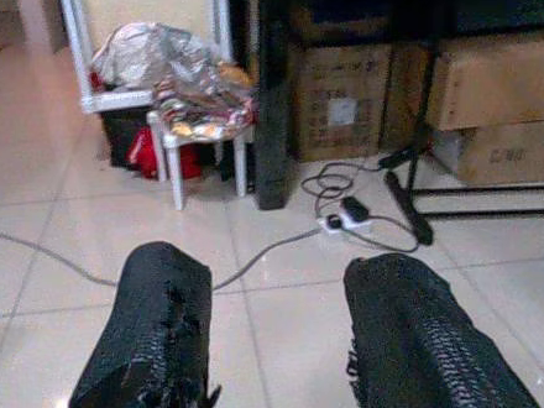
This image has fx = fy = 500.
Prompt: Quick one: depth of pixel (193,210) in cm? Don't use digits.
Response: One hundred fifty-three centimetres.

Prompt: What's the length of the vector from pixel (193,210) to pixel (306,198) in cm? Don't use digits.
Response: Thirty-five centimetres.

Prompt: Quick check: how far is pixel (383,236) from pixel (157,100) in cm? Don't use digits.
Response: Seventy-three centimetres.

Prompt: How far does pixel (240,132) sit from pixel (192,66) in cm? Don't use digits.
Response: Twenty-two centimetres.

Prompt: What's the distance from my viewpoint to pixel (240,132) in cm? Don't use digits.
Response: One hundred forty-one centimetres.

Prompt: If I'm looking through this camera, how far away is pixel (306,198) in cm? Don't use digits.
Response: One hundred fifty-seven centimetres.

